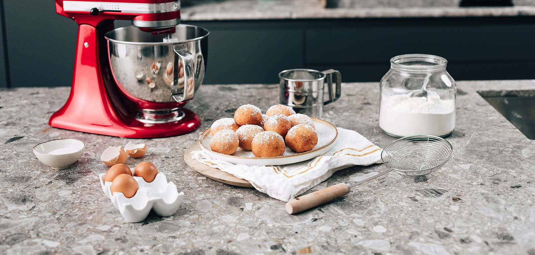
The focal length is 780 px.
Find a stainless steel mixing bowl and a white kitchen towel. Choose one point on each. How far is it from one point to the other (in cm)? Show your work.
Stainless steel mixing bowl: pixel (159, 62), depth ≈ 162.4 cm
White kitchen towel: pixel (302, 171), depth ≈ 142.9 cm
Offset in the image plane ≈ 36.3 cm
Depth offset = 162.4 - 142.9 = 19.5 cm
Distance = sqrt(offset in the image plane^2 + depth offset^2) = sqrt(36.3^2 + 19.5^2) = 41.2 cm
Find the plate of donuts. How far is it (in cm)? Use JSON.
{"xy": [267, 136], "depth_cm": 145.9}
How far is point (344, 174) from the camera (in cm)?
147.2
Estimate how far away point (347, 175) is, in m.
1.47
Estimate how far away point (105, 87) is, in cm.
175.1
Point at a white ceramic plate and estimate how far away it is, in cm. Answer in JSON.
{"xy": [288, 156], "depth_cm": 146.0}
